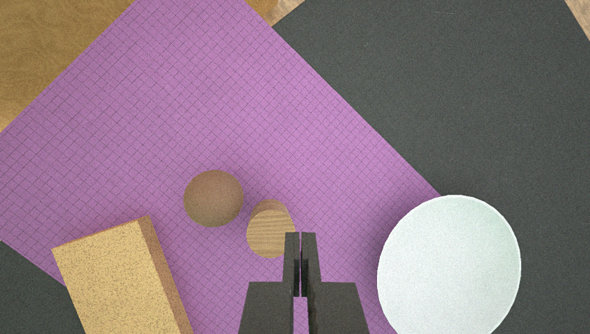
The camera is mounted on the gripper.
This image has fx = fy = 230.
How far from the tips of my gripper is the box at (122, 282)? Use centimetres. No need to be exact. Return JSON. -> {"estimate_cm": 22}
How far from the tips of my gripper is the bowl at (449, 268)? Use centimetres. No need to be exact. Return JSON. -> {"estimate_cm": 28}
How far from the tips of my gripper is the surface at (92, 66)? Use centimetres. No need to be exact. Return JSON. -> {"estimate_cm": 29}
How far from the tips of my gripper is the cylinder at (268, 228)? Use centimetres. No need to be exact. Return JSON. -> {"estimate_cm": 10}
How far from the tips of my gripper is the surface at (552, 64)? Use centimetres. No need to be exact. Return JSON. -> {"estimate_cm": 43}
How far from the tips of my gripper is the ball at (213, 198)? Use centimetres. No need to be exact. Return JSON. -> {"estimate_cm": 12}
